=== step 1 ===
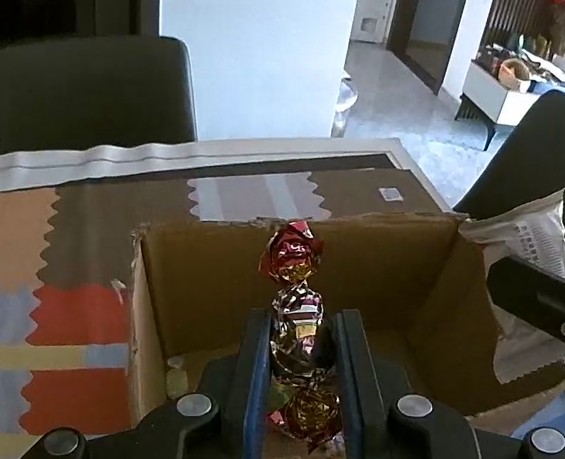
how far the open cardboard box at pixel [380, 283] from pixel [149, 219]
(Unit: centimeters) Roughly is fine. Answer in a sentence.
The distance of the open cardboard box at pixel [380, 283] from pixel [149, 219] is about 28 centimeters.
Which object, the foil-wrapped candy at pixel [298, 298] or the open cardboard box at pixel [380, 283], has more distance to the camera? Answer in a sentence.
Between the foil-wrapped candy at pixel [298, 298] and the open cardboard box at pixel [380, 283], the object deeper in the scene is the open cardboard box.
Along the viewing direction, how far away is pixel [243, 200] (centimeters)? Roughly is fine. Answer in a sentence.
The photo places pixel [243, 200] at a depth of 52 centimeters.
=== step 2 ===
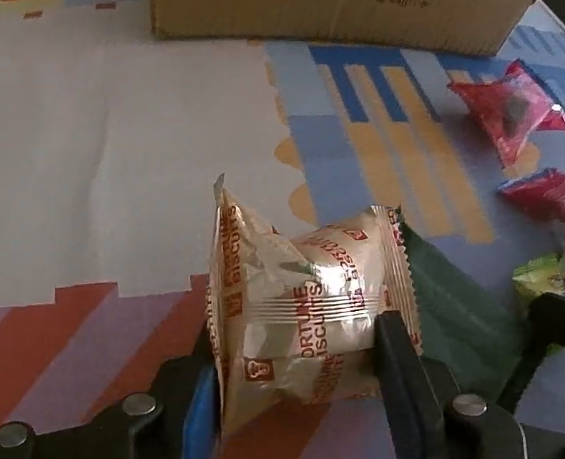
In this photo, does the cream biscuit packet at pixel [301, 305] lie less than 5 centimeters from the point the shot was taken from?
no
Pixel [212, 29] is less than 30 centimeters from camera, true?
yes
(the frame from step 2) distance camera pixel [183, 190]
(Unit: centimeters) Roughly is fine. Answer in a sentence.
The camera is separated from pixel [183, 190] by 18 centimeters.
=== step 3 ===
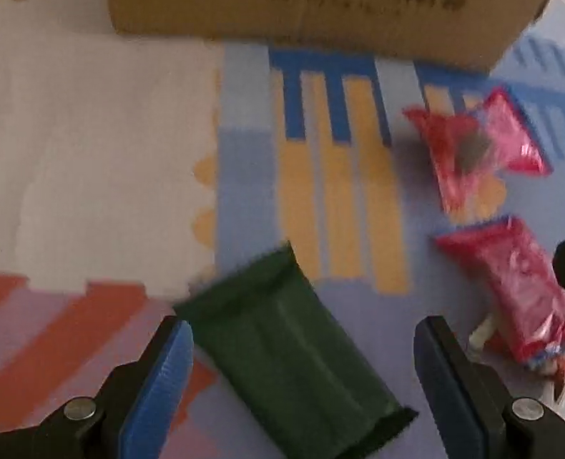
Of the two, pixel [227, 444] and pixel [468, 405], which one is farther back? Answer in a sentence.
Ranking pixel [227, 444] and pixel [468, 405] by depth, the farther comes out as pixel [227, 444].
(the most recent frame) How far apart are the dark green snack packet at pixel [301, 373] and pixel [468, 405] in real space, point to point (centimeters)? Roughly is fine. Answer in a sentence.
The vector from the dark green snack packet at pixel [301, 373] to pixel [468, 405] has a length of 9 centimeters.
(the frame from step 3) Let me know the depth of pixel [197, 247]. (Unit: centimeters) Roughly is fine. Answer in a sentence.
As far as I can tell, pixel [197, 247] is 18 centimeters from the camera.
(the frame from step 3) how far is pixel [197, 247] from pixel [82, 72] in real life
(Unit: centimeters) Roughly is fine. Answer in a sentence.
The estimated distance from pixel [197, 247] to pixel [82, 72] is 12 centimeters.
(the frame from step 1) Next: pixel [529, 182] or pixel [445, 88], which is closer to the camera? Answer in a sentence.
Between pixel [529, 182] and pixel [445, 88], the one closer to the camera is pixel [529, 182].
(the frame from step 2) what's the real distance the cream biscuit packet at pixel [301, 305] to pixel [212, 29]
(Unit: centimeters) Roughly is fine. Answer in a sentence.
The straight-line distance between the cream biscuit packet at pixel [301, 305] and pixel [212, 29] is 17 centimeters.
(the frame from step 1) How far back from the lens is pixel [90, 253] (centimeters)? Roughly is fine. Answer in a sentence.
The depth of pixel [90, 253] is 43 centimeters.
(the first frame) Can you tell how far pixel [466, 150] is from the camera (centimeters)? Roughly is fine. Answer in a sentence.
From the lens, pixel [466, 150] is about 221 centimeters away.
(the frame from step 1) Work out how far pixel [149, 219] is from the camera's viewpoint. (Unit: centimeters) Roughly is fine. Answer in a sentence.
From where the picture was taken, pixel [149, 219] is about 48 centimeters away.
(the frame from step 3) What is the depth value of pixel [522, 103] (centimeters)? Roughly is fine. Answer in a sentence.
From the lens, pixel [522, 103] is about 24 centimeters away.
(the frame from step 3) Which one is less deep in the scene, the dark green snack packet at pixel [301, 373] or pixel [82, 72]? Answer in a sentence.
Weighing the dark green snack packet at pixel [301, 373] against pixel [82, 72] for camera distance, the nearer is the dark green snack packet at pixel [301, 373].
